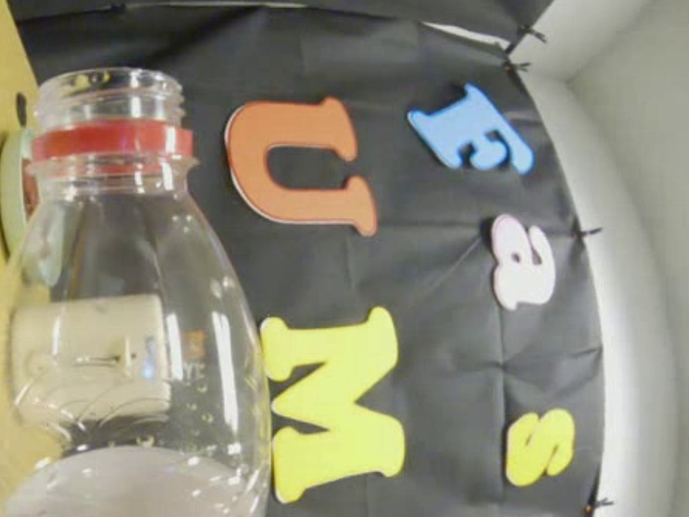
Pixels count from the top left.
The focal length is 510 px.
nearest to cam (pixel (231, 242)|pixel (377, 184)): pixel (231, 242)
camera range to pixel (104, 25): 892 mm
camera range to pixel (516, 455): 1094 mm
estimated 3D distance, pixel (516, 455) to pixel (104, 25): 1416 mm
